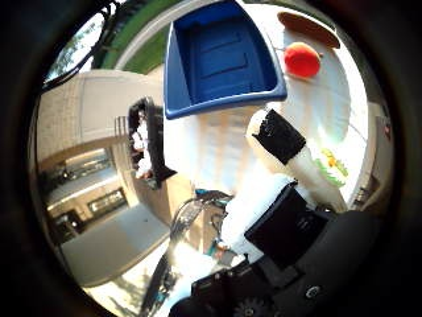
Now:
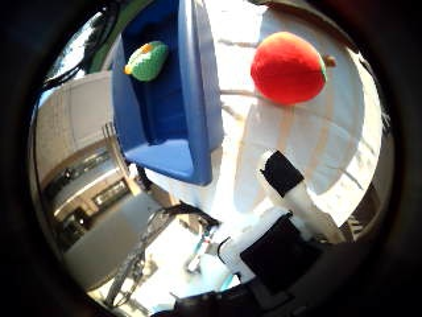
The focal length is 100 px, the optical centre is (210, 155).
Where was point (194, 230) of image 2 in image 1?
[194, 246]
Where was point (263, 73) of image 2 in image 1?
[293, 60]
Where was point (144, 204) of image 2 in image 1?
[141, 215]
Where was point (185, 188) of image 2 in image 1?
[220, 163]
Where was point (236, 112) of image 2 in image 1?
hidden
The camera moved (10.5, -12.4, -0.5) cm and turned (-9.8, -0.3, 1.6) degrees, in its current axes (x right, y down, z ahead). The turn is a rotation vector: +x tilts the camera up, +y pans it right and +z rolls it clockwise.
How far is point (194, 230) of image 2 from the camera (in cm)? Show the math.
Match in image 1: (194, 246)
Lens distortion: too large to triangulate
Depth ≈ 256.4 cm
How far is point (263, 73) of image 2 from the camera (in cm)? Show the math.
Match in image 1: (293, 60)
Lens distortion: too large to triangulate
Depth ≈ 7.1 cm
